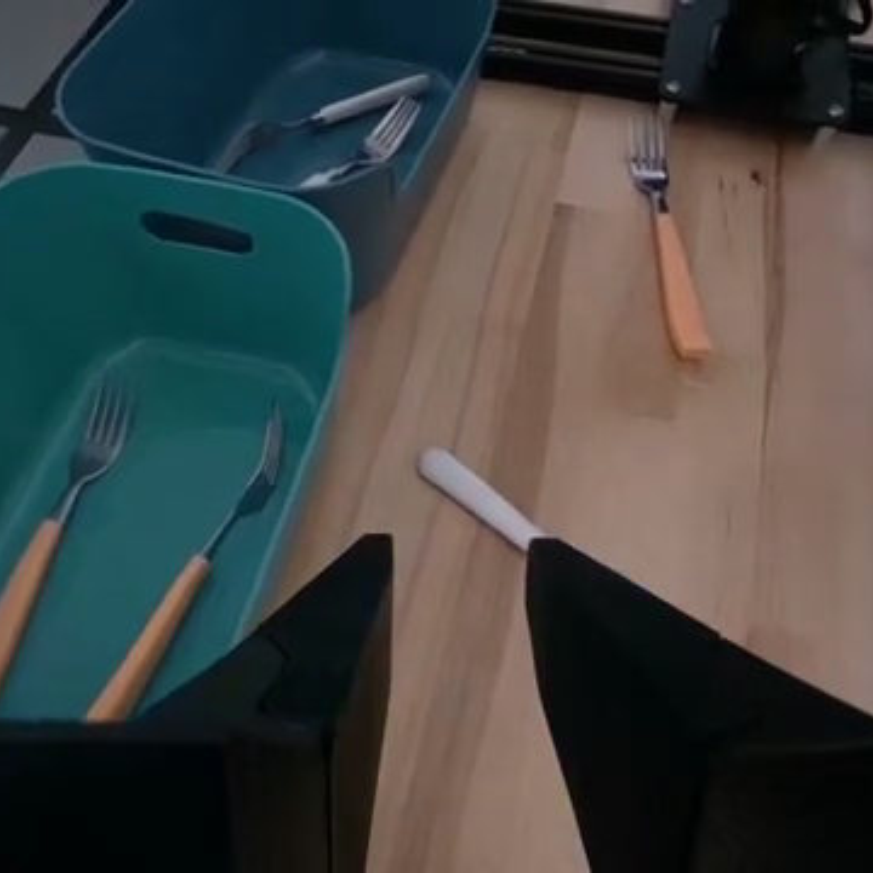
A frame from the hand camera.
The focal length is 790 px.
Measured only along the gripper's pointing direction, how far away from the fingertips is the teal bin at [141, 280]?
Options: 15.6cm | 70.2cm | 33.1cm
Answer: 33.1cm
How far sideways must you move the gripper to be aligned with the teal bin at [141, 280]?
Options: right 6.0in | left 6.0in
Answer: left 6.0in
